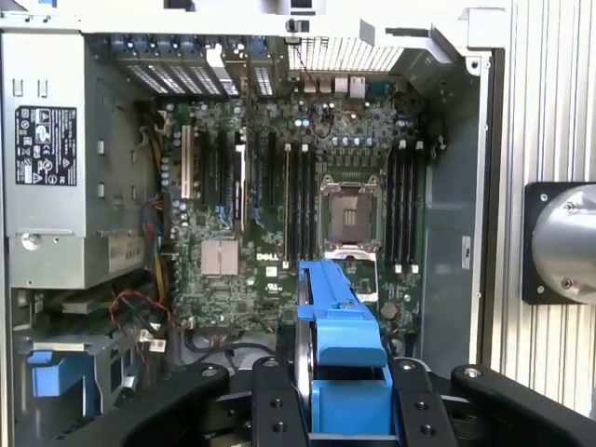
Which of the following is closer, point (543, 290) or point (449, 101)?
point (449, 101)

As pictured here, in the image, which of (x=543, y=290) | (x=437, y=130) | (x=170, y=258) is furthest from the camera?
(x=543, y=290)

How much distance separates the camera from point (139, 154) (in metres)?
0.398

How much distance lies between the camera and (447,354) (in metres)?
0.368

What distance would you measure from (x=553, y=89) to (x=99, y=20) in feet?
1.701

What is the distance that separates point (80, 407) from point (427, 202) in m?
0.469

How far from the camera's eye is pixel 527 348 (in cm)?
48.3

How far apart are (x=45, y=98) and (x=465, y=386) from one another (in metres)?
0.352

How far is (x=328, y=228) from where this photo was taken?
449mm

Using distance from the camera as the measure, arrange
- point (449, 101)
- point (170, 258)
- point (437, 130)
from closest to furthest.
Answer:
point (449, 101) < point (437, 130) < point (170, 258)

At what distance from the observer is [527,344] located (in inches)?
19.01

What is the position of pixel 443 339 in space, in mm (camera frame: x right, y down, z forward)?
(151, 119, 379)

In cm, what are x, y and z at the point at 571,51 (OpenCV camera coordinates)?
(34.7, -22.2, 46.2)

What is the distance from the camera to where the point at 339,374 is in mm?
99

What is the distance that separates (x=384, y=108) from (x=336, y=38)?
0.165m

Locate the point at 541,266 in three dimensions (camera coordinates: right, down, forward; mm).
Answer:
(310, 53, 463)

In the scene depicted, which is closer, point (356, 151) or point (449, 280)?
point (449, 280)

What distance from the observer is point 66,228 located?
0.302m

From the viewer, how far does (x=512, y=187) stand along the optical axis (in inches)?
18.63

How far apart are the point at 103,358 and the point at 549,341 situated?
0.538 metres

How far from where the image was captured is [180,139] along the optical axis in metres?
0.438

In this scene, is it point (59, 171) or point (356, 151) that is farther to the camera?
point (356, 151)

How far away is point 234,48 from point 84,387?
354 mm
